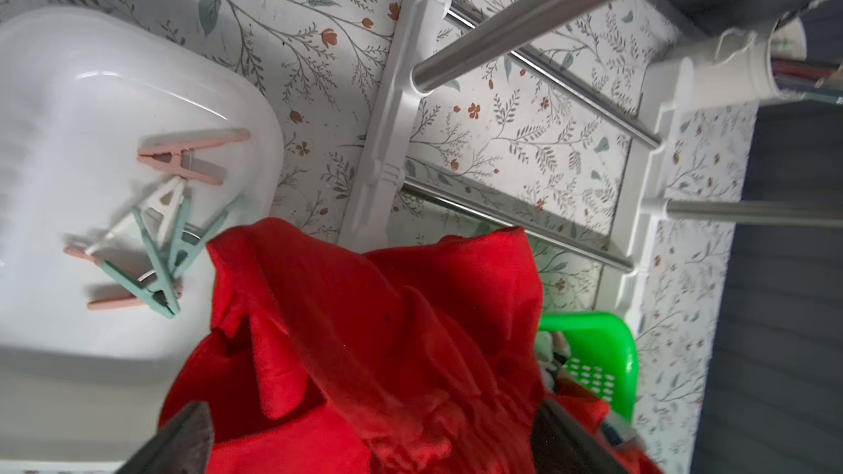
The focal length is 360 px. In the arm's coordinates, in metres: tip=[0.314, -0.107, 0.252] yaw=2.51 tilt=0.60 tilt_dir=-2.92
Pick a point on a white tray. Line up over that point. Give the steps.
White tray: at (12, 379)
Where the gripper would land: (257, 272)
Error right in the image ≈ -0.159 m
Error up in the image ≈ -0.054 m
Image right, in the arm's axes = (cos(yaw), sin(yaw)) = (cos(2.51), sin(2.51)) = (-0.807, 0.590)
Image up, in the arm's axes = (-sin(yaw), cos(yaw)) = (-0.590, -0.807)
Move = error right × image right + error up × image up = -0.159 × (-0.807, 0.590) + (-0.054) × (-0.590, -0.807) = (0.160, -0.050) m
Target = tip + move = (0.314, -0.107) + (0.160, -0.050) = (0.474, -0.157) m
Distance to move = √(0.160² + (-0.050)²) = 0.168 m
Lined up before the move (within 0.02 m)? 0.168 ≥ 0.02, so no
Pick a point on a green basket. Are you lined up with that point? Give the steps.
Green basket: at (602, 366)
Where the gripper would land: (257, 272)
Error right in the image ≈ 0.347 m
Error up in the image ≈ -0.110 m
Image right, in the arm's axes = (cos(yaw), sin(yaw)) = (cos(2.51), sin(2.51)) = (-0.807, 0.590)
Image up, in the arm's axes = (-sin(yaw), cos(yaw)) = (-0.590, -0.807)
Move = error right × image right + error up × image up = 0.347 × (-0.807, 0.590) + (-0.110) × (-0.590, -0.807) = (-0.215, 0.293) m
Target = tip + move = (0.314, -0.107) + (-0.215, 0.293) = (0.099, 0.186) m
Distance to move = √((-0.215)² + 0.293²) = 0.363 m
Lined up (within 0.02 m)? 0.363 ≥ 0.02, so no
